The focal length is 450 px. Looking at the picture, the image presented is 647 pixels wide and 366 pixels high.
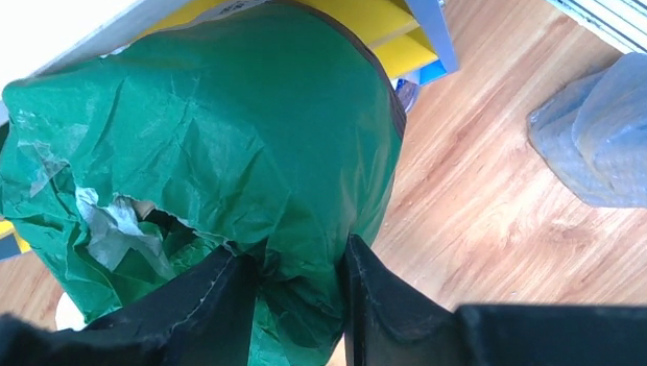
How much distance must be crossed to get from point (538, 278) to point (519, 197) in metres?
0.087

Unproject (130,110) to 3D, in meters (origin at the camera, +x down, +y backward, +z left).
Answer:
(-0.018, -0.108, 0.047)

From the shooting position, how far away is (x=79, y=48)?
107mm

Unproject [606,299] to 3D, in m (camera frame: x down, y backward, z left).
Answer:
(0.115, -0.443, -0.280)

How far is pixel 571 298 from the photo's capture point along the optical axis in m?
0.454

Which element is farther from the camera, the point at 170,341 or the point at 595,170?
the point at 595,170

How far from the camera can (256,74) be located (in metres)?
0.120

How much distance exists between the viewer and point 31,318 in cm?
70.9

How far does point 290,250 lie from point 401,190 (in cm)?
38.8

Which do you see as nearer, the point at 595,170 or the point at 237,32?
the point at 237,32

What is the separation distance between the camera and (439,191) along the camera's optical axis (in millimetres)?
481

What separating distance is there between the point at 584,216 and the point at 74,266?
0.451 metres

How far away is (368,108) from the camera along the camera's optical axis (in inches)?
5.97

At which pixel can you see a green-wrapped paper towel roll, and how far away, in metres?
(212, 133), 0.107 metres

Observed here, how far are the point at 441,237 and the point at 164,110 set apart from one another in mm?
422

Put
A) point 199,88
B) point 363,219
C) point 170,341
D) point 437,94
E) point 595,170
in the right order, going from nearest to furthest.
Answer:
point 170,341
point 199,88
point 363,219
point 595,170
point 437,94

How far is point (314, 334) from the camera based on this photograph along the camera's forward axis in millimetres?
130

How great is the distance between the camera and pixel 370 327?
69mm
